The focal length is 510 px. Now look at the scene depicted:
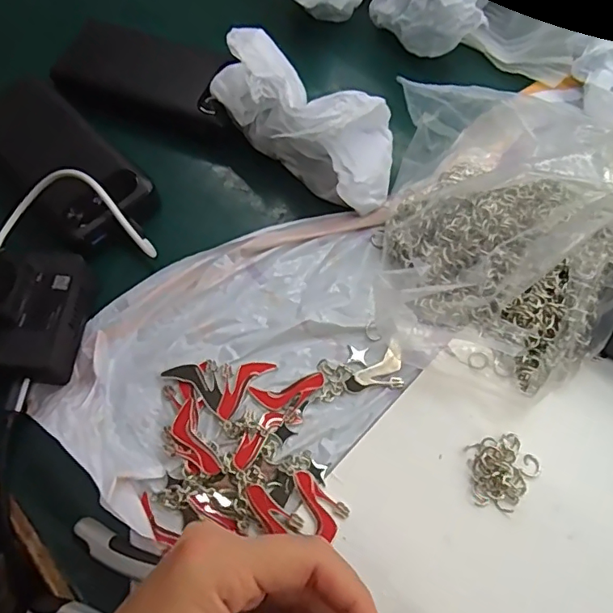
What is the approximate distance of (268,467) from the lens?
299 millimetres

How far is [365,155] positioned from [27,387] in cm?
26.3

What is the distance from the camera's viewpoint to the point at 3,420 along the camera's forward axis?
0.302 meters

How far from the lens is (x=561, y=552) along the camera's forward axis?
0.924ft

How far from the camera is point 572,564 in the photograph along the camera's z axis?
27.9cm

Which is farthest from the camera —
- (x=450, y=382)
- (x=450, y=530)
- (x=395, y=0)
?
(x=395, y=0)

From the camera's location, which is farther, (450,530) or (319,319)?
(319,319)

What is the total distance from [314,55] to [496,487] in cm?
41.6

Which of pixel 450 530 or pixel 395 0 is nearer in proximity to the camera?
pixel 450 530

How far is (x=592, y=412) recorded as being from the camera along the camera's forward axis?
1.021 feet

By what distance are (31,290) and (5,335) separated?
0.099 feet

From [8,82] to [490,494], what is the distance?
766 millimetres

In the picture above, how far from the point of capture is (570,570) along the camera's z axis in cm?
27.8

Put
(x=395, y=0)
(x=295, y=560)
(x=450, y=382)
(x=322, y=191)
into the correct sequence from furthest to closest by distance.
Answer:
(x=395, y=0), (x=322, y=191), (x=450, y=382), (x=295, y=560)

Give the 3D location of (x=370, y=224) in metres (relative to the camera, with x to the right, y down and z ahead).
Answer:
(0.046, -0.059, 0.369)

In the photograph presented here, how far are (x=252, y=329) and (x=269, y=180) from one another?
148 mm

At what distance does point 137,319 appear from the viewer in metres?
0.335

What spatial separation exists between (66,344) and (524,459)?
0.929 feet

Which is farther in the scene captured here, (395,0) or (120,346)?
(395,0)

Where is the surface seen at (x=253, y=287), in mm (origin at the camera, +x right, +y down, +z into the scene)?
(-36, -13, 347)

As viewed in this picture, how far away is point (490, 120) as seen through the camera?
0.401 m

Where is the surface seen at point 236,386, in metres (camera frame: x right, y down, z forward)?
(-0.044, 0.050, 0.319)

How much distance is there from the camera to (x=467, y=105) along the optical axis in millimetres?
381
